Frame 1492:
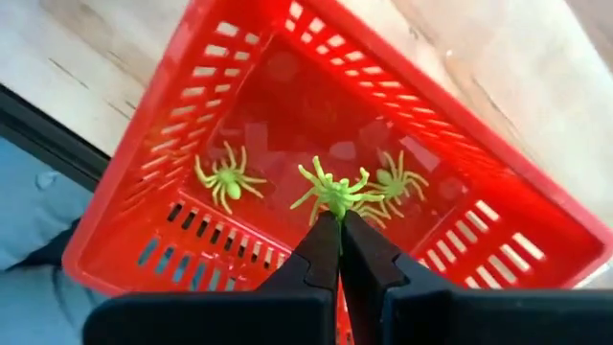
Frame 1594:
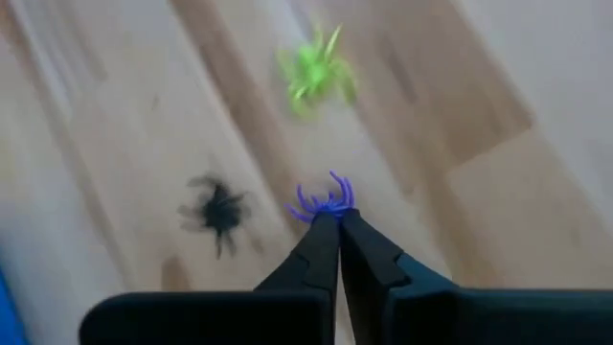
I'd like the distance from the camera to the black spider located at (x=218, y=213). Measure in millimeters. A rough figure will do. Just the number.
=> 122
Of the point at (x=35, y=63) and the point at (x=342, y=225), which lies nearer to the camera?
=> point at (x=342, y=225)
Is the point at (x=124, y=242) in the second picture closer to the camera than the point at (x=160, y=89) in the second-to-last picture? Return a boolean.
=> false
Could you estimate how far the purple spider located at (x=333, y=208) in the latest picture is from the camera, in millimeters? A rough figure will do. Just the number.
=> 106
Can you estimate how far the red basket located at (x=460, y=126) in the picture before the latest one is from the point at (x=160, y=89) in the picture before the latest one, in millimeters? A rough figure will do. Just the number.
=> 82
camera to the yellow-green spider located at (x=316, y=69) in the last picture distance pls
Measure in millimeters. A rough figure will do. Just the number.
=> 104
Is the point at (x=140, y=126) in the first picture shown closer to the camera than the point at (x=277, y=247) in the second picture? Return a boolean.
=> true
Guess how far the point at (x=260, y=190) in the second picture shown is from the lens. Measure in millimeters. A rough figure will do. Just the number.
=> 115
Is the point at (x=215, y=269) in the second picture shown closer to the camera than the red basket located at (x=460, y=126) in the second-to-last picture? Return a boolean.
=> false
